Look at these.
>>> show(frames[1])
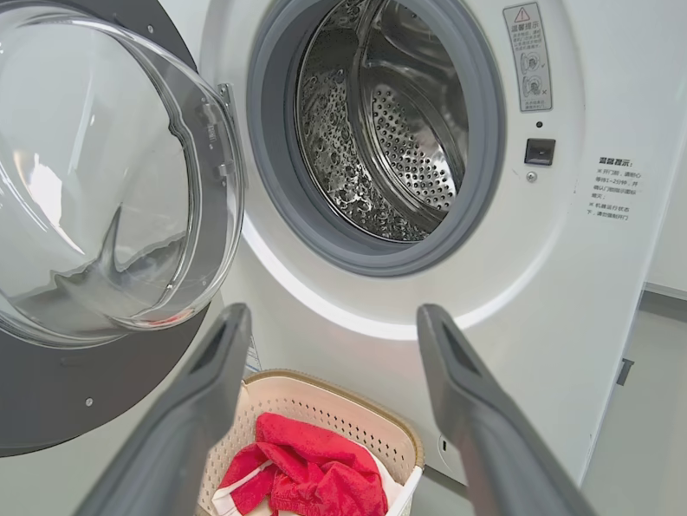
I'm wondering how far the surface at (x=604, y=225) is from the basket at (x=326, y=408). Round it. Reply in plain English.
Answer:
It's about 39 cm.
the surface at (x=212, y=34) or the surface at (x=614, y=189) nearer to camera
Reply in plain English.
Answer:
The surface at (x=614, y=189) is in front.
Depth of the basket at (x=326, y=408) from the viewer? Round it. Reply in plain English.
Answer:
57 cm from the camera.
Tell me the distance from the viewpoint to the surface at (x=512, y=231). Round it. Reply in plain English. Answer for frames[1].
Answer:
Somewhere near 40 cm.
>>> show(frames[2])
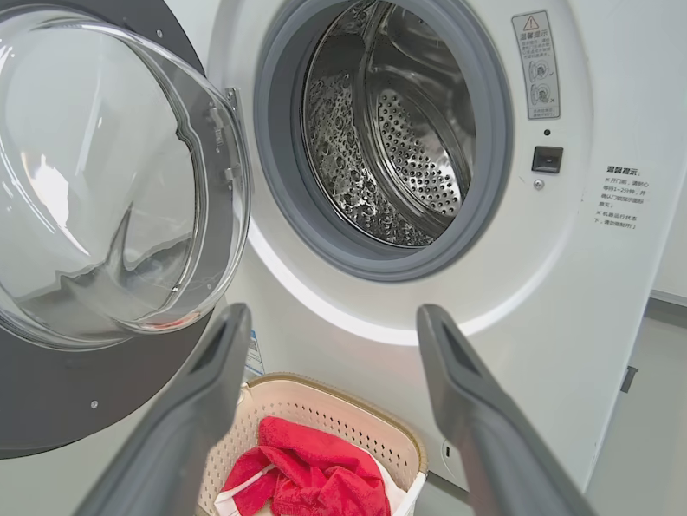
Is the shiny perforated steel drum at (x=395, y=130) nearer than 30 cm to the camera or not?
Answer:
No.
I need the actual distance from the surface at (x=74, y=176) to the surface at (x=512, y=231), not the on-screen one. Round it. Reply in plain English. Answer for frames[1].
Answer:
Close to 36 cm.
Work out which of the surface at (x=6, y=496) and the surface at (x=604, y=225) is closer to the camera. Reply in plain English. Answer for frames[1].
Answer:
The surface at (x=604, y=225), by the look of it.
